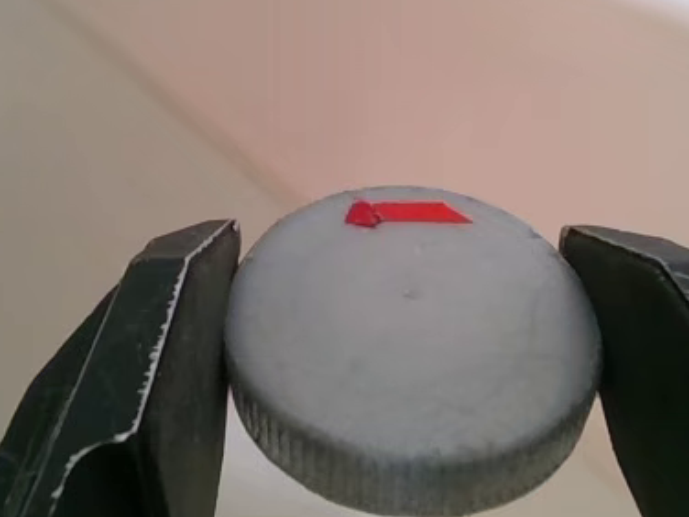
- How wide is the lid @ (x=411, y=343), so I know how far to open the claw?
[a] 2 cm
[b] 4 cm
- b
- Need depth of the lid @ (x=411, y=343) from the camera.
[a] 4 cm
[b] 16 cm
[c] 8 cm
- c
